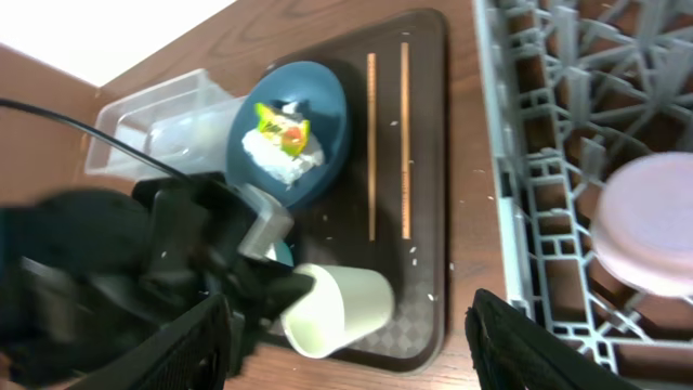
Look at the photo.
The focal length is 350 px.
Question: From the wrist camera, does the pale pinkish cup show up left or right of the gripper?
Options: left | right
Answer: right

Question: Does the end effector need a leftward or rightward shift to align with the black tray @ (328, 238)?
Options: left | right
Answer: left

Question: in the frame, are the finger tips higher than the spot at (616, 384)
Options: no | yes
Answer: yes

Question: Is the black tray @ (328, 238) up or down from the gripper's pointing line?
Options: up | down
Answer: down

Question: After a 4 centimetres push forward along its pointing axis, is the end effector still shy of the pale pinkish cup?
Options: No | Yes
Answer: Yes

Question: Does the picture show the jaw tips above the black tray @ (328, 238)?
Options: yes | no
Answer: no

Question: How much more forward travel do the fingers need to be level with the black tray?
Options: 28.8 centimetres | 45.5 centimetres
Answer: 28.8 centimetres

